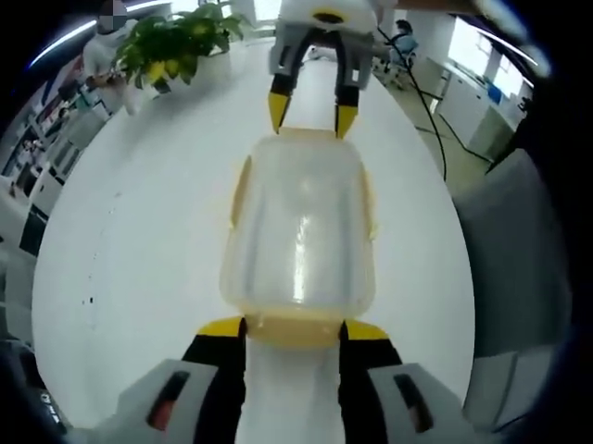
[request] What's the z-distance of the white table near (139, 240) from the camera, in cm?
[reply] Close to 21.9 cm.
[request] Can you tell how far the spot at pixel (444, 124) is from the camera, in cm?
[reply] Its depth is about 185.4 cm.
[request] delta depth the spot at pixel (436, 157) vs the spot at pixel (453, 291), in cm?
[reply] Depth difference is 131.7 cm.
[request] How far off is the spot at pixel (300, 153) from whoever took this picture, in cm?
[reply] About 24.7 cm from the camera.
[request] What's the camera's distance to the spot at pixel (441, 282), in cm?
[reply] Roughly 18.8 cm.
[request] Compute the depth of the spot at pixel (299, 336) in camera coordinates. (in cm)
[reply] 11.2 cm.
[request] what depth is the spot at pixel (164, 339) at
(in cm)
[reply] 16.4 cm from the camera.
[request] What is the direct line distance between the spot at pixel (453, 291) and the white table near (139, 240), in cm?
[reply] Somewhere around 43.8 cm.
